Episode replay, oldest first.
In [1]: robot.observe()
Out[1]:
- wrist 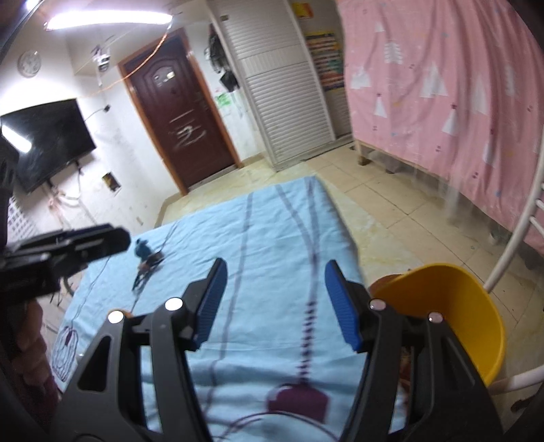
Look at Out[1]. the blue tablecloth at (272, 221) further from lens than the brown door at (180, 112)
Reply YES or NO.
NO
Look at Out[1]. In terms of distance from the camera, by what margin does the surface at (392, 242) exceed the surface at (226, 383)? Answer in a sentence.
The surface at (392, 242) is farther from the camera than the surface at (226, 383) by 913 mm.
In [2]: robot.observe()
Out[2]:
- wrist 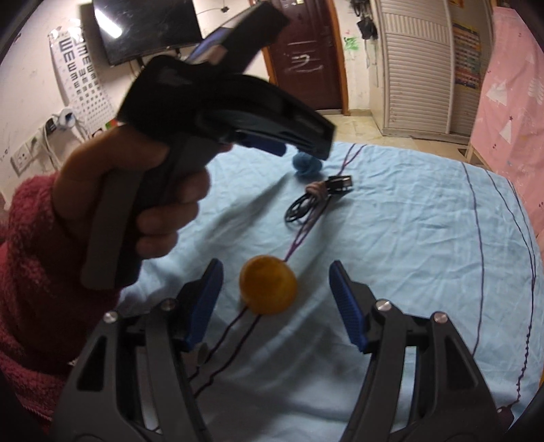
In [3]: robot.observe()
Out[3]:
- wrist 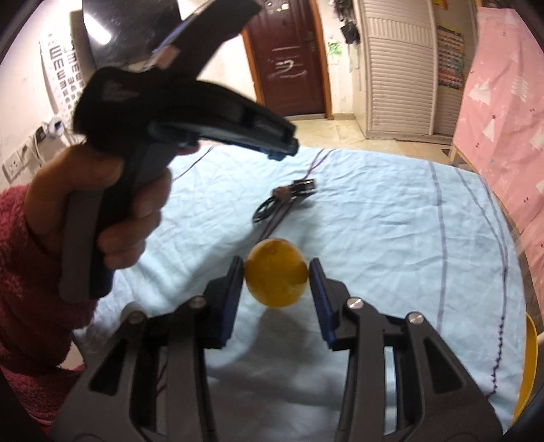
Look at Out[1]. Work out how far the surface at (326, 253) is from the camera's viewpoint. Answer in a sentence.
In camera coordinates, the surface at (326, 253) has a depth of 204 mm.
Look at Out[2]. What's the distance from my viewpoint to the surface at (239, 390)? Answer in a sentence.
Relative to the camera, the surface at (239, 390) sits at a depth of 93 mm.
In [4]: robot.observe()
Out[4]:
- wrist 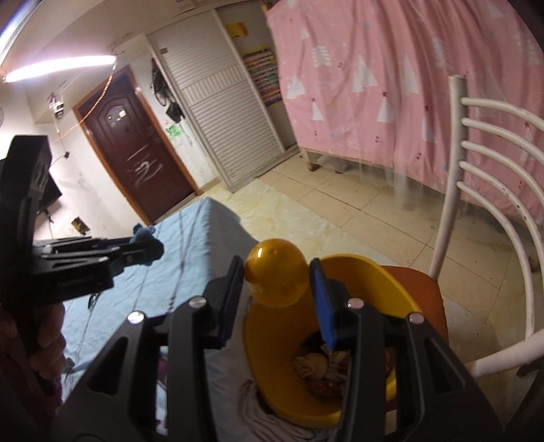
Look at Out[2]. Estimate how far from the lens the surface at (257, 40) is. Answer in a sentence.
Measured from the camera, the surface at (257, 40) is 91 mm away.
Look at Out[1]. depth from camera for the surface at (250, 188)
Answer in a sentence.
The z-distance from the camera to the surface at (250, 188) is 2110 mm.
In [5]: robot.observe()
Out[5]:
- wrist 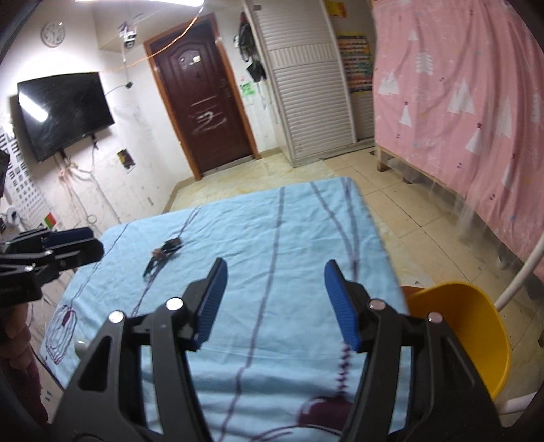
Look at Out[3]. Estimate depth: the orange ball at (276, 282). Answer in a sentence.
The orange ball at (276, 282) sits 112 mm from the camera.
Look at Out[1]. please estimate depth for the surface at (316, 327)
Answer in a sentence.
The camera sees the surface at (316, 327) at a depth of 147 mm.
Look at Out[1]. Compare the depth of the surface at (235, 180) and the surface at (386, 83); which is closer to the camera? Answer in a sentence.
In the depth comparison of the surface at (235, 180) and the surface at (386, 83), the closer one is the surface at (386, 83).
